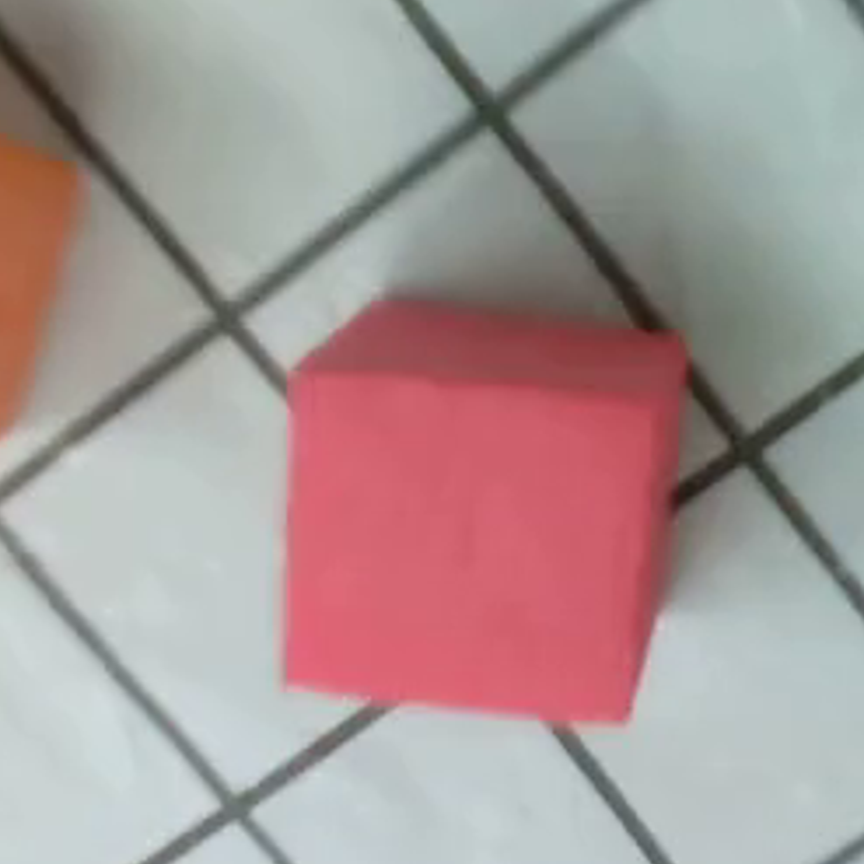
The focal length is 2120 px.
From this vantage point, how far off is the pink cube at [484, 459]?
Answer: The distance from the camera to the pink cube at [484, 459] is 22.2 cm.
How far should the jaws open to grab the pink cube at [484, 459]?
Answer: A grasp on the pink cube at [484, 459] requires a jaw opening of about 4.0 cm.
